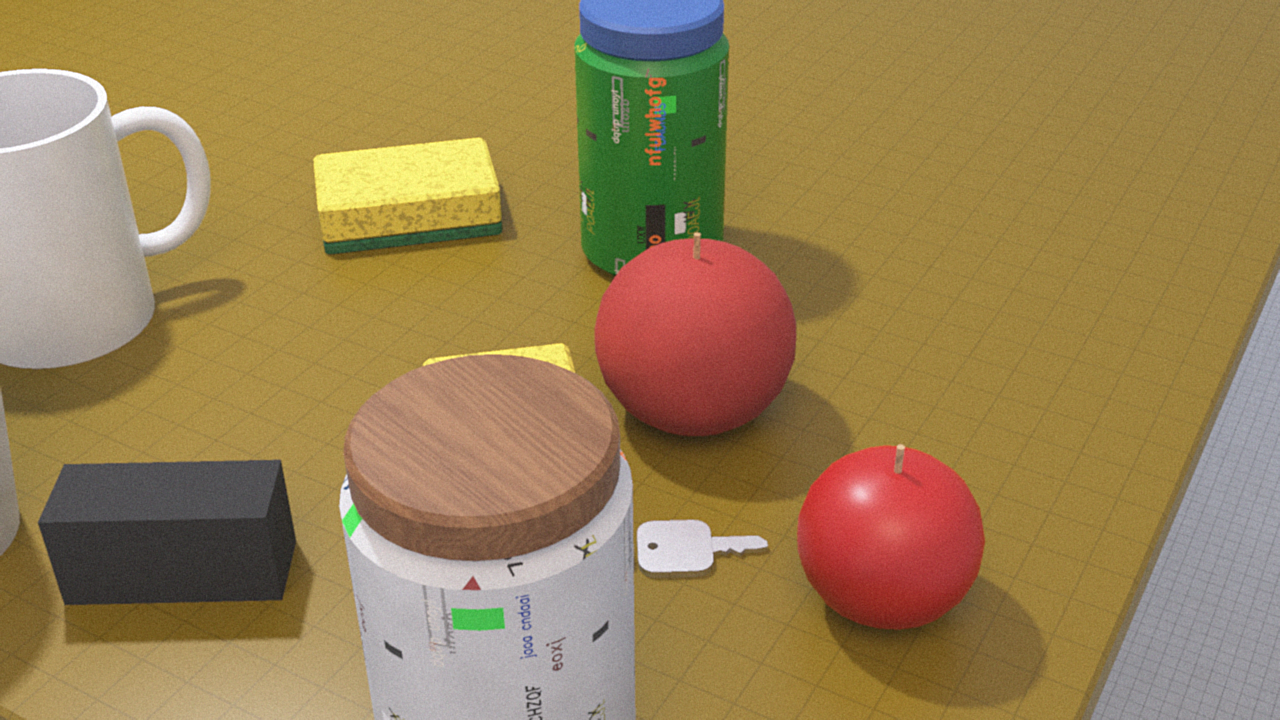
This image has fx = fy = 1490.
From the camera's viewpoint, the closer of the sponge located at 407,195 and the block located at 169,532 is the block.
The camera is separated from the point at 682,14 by 62.3 cm.
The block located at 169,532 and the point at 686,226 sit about 27.0 cm from each other.
